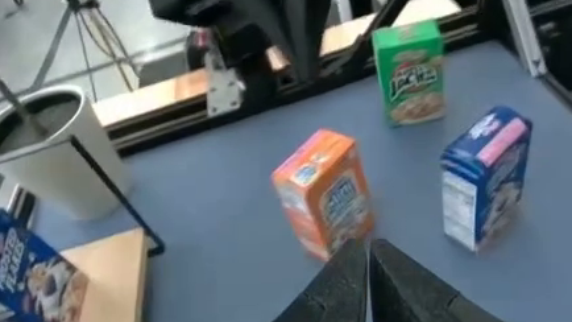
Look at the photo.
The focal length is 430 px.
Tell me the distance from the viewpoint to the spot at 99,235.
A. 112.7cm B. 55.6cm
B. 55.6cm
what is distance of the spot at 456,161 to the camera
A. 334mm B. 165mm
A. 334mm
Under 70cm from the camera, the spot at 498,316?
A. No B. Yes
B. Yes
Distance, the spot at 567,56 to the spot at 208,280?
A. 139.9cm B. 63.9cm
B. 63.9cm
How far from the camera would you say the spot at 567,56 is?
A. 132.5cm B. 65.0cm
B. 65.0cm
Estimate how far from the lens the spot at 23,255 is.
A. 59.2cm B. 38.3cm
B. 38.3cm
